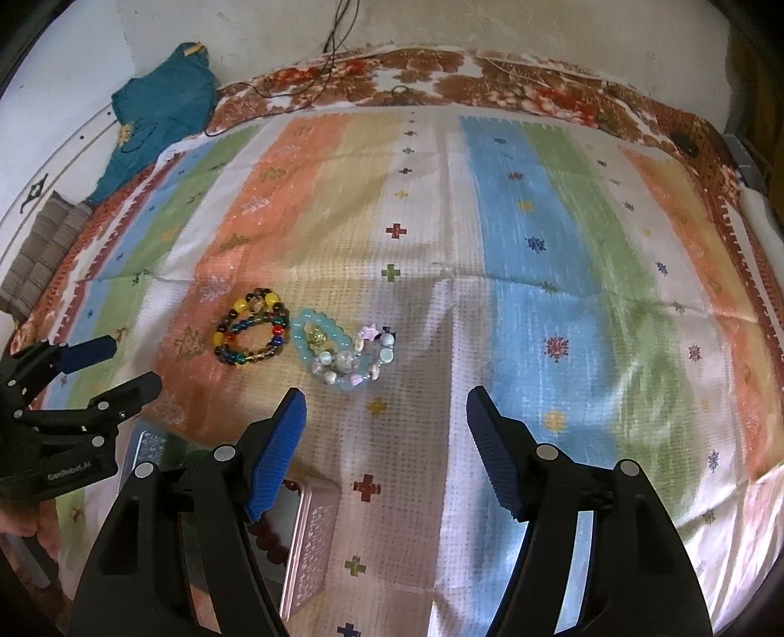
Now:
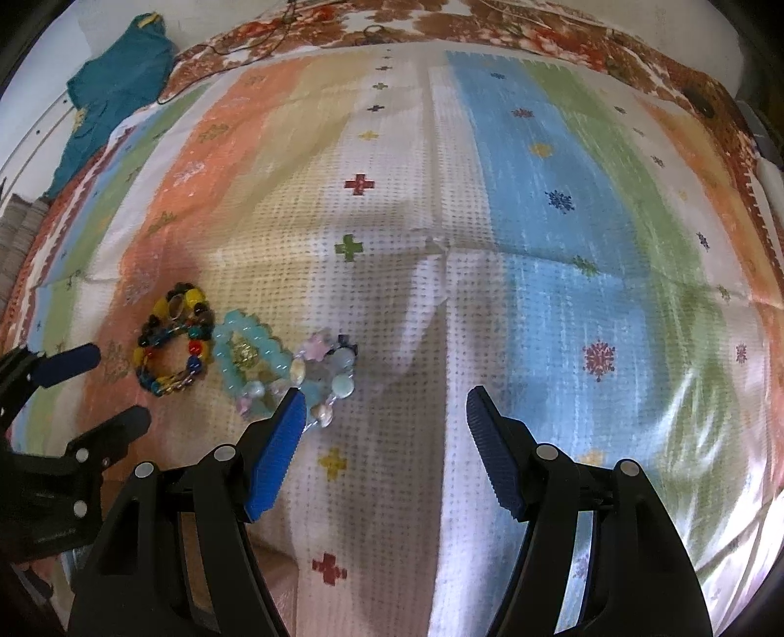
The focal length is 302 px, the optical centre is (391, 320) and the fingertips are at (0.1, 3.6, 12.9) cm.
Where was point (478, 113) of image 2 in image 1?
[481, 177]
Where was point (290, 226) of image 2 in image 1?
[350, 255]
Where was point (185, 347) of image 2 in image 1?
[268, 331]
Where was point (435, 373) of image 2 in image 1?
[445, 350]
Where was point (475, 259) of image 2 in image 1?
[471, 281]
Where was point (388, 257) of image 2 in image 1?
[416, 280]
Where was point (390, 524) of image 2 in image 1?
[415, 444]
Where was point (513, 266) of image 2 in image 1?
[496, 286]
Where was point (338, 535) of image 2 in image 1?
[376, 458]
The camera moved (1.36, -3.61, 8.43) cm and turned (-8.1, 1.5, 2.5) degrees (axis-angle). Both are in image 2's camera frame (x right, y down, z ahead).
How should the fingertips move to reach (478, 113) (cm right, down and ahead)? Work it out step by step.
Same point in image 1: (481, 177)
Lens distortion: too large to triangulate
Depth ≈ 22.0 cm
Right of the camera ≈ 8.0 cm
Down from the camera ≈ -18.9 cm
Offset = (right, down, depth) - fingertips = (8.0, -18.9, 22.0) - (0.1, 3.6, 12.9) = (7.9, -22.5, 9.1) cm
Between the fingers? no
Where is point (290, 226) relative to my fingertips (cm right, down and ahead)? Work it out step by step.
Same point in image 1: (350, 255)
Lens distortion: too large to triangulate
Depth ≈ 17.6 cm
Right of the camera ≈ -6.3 cm
Down from the camera ≈ -5.9 cm
Offset = (right, down, depth) - fingertips = (-6.3, -5.9, 17.6) - (0.1, 3.6, 12.9) = (-6.4, -9.5, 4.7) cm
Between the fingers? no
